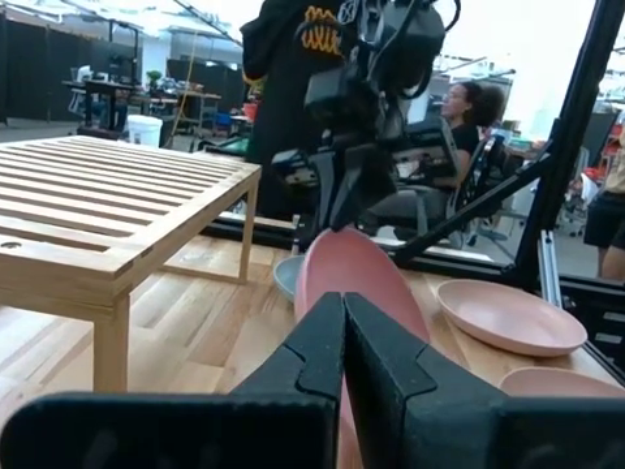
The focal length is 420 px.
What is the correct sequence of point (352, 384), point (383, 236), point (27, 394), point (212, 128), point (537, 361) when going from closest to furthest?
point (352, 384)
point (27, 394)
point (537, 361)
point (383, 236)
point (212, 128)

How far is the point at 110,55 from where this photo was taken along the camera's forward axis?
4.487 meters

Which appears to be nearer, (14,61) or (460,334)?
(460,334)

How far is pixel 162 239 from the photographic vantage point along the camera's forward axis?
24.4cm

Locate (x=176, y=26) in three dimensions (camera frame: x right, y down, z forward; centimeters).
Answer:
(-145.6, -221.6, 447.1)

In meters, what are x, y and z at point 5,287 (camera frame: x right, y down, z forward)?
(-0.150, 0.026, 0.202)

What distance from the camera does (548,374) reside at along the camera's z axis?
1.476 feet

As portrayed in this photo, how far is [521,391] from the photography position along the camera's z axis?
17.25 inches

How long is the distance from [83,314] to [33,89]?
5389mm

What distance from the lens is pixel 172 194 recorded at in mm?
346

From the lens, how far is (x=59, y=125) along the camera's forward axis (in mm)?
4607

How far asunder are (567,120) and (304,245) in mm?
478

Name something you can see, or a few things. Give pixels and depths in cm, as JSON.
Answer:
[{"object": "tilted pink plate", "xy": [349, 265], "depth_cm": 36.9}]

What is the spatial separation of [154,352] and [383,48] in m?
0.364

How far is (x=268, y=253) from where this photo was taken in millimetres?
731

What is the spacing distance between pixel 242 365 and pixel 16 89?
17.484ft

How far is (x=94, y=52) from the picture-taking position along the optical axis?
448.1 cm

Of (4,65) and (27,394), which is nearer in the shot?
(27,394)
